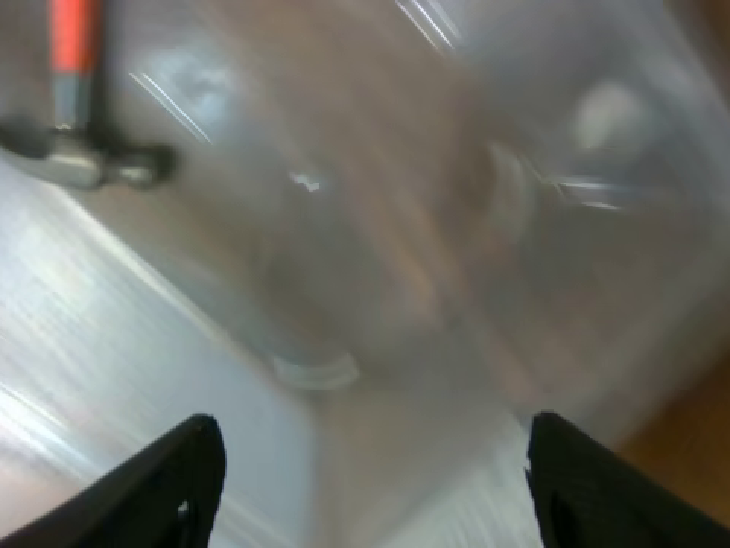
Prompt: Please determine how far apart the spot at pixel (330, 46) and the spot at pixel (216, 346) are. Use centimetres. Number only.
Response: 14.1

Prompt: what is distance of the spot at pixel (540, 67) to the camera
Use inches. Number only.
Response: 8.5

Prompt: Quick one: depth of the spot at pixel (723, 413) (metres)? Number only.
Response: 0.273

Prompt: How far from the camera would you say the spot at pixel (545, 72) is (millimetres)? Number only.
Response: 216

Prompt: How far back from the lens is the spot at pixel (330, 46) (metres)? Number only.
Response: 0.202

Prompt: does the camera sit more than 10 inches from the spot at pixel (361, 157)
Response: no

